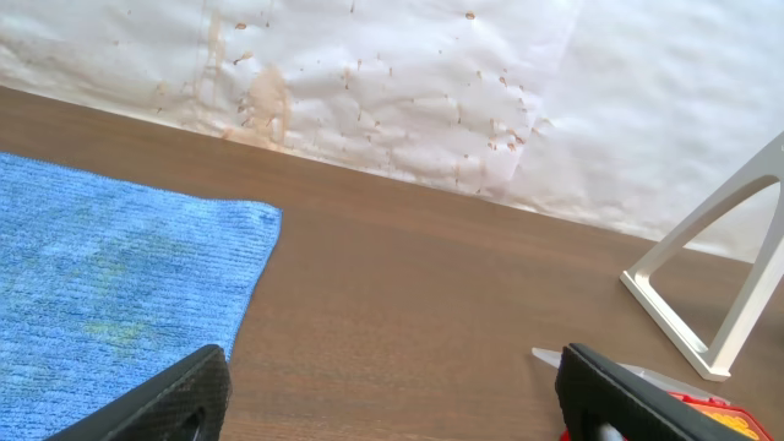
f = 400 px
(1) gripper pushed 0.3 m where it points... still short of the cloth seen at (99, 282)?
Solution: no
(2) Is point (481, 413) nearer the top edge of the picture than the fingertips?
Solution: No.
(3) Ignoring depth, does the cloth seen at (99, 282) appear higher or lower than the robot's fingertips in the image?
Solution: In the image, the cloth seen at (99, 282) appears higher than the robot's fingertips.
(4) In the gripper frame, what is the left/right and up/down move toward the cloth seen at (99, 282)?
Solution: Aligning the claw with the cloth seen at (99, 282) in the gripper's own frame takes 0.226 m left and 0.100 m down.
